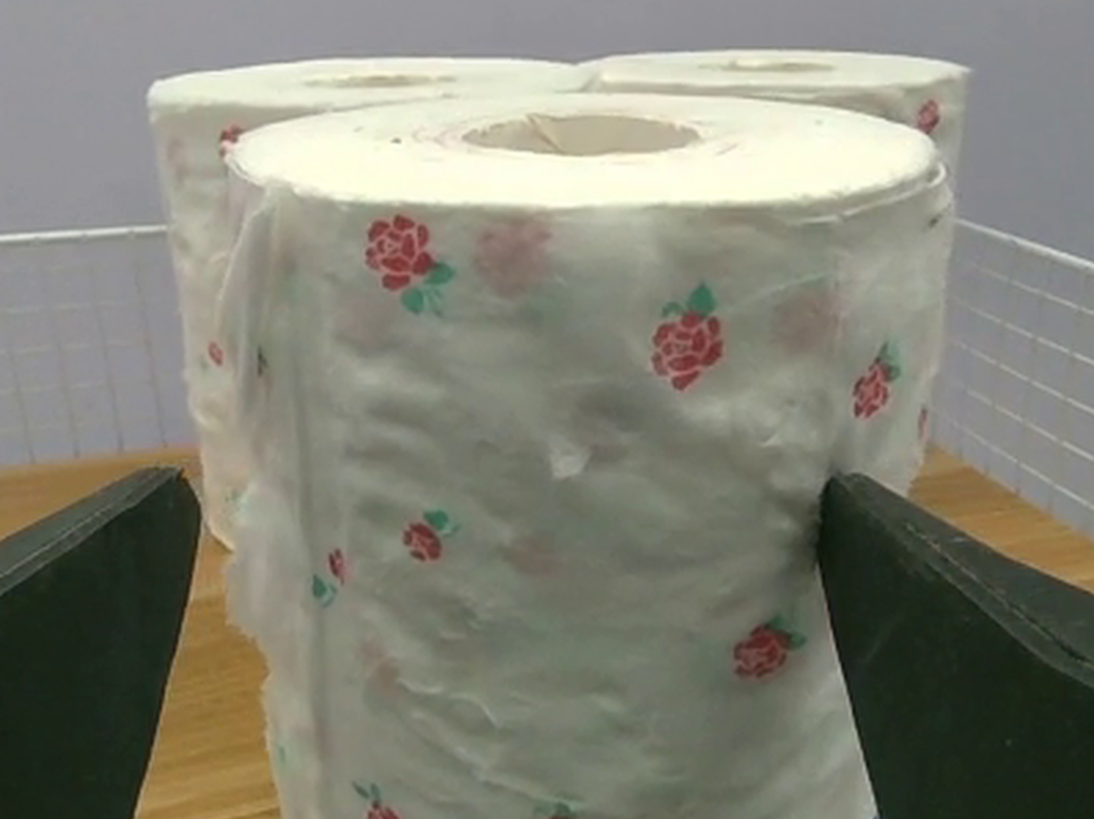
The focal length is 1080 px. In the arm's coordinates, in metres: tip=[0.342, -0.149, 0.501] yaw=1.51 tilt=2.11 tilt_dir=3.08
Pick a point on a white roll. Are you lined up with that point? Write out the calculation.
White roll: pixel (573, 342)
Going straight down, the gripper lands at: (494, 503)
Error right in the image: about 0.010 m
Error up in the image: about -0.017 m, ignoring height (the point only appears above the landing spot because of the viewpoint)
Image right, in the arm's axes = (cos(yaw), sin(yaw)) = (cos(1.51), sin(1.51)) = (0.061, 0.998)
Image up, in the arm's axes = (-sin(yaw), cos(yaw)) = (-0.998, 0.061)
Move = error right * image right + error up * image up = 0.010 * (0.061, 0.998) + (-0.017) * (-0.998, 0.061) = (0.018, 0.009) m
New position = tip + move = (0.342, -0.149) + (0.018, 0.009) = (0.360, -0.140) m
Distance to move = sqrt(0.018^2 + 0.009^2) = 0.02012 m
Lined up (within 0.02 m)? 0.02012 >= 0.02, so no
